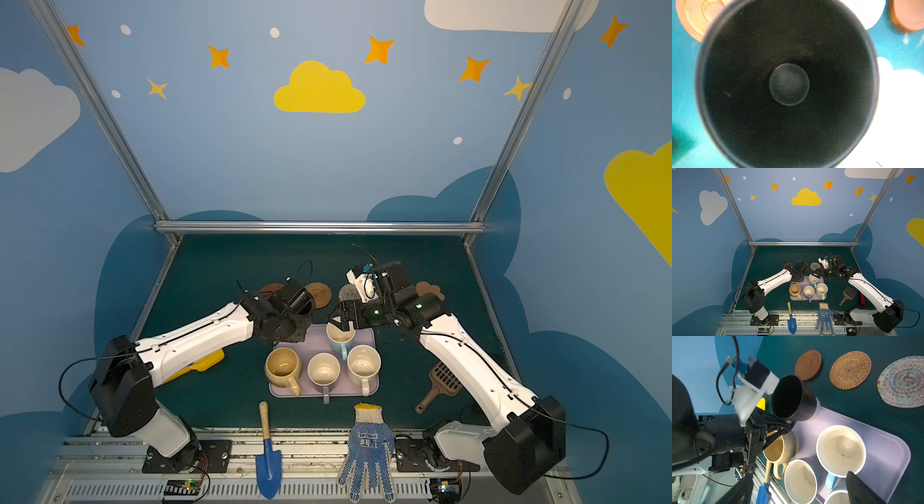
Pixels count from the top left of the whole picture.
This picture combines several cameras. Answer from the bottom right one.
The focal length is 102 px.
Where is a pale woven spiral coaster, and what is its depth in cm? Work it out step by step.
Pixel: (909, 381)
Edges: (909, 356), (909, 407)
Span in pixels = 407 - 356 = 51 px
Actual span ~ 10.8 cm
Depth = focal length * actual span / span in pixels = 102 * 10.8 / 51 = 21.6 cm
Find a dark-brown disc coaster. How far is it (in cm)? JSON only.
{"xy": [808, 365], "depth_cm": 37.4}
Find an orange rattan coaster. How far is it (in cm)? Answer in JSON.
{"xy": [850, 370], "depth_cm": 29.0}
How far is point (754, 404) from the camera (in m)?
0.153
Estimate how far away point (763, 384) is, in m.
0.146
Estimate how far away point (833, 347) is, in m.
0.335
